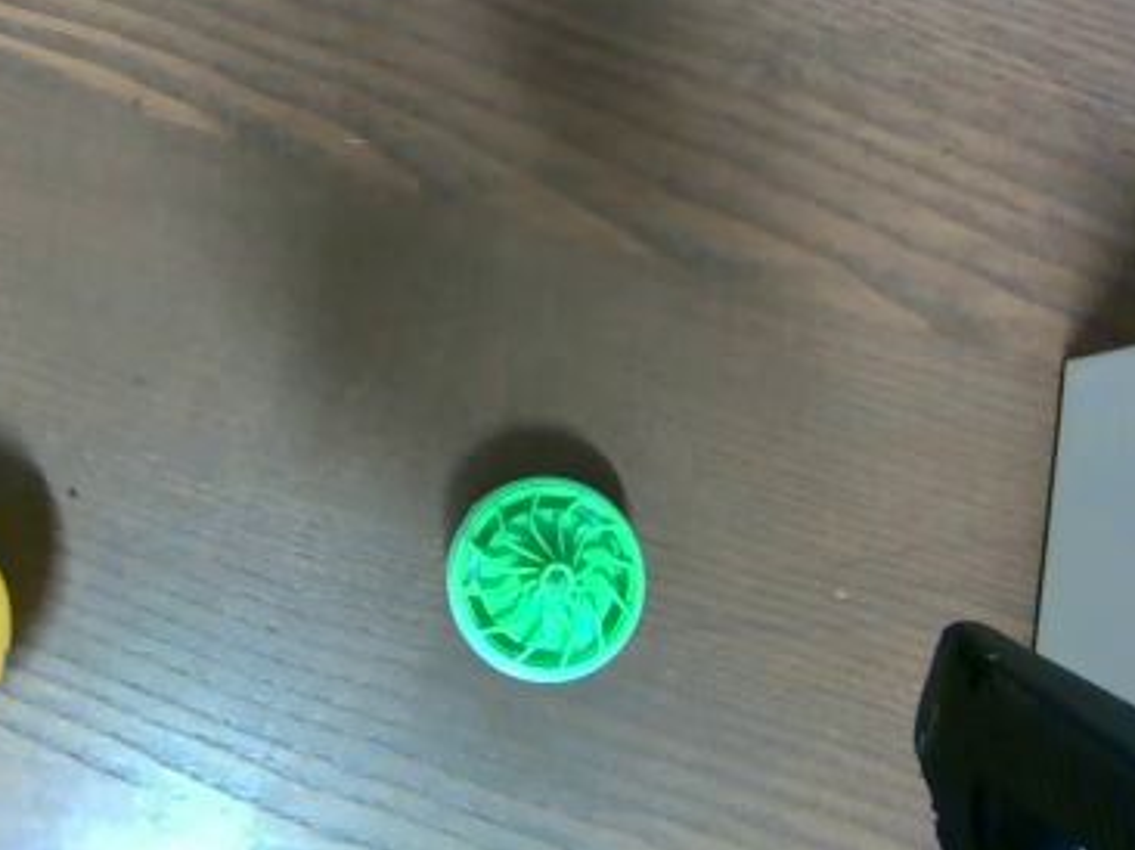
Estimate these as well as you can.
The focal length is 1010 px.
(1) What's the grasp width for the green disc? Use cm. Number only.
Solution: 5.0
